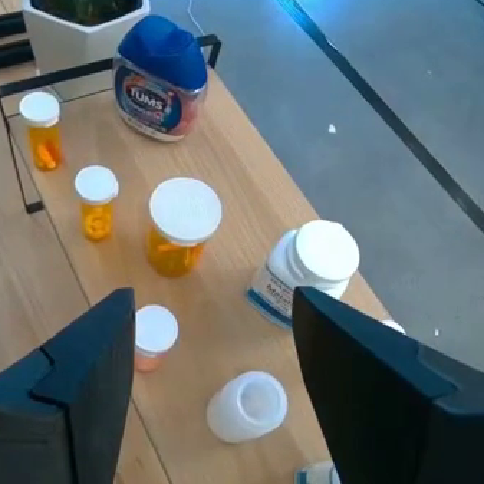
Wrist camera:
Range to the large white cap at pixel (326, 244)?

27.2 cm

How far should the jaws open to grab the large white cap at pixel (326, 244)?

3.8 cm

